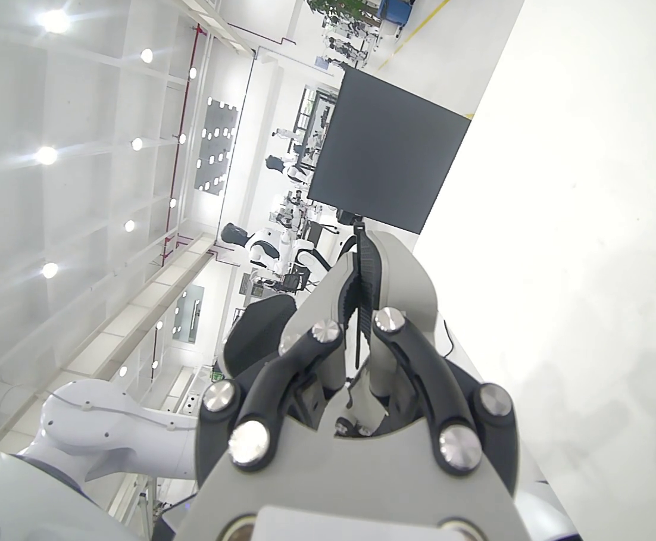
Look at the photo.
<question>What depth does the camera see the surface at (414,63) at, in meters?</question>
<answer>3.428 meters</answer>
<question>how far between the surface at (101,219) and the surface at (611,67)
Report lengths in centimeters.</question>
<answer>624.7 centimeters</answer>
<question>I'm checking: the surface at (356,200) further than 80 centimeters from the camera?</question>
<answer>yes</answer>
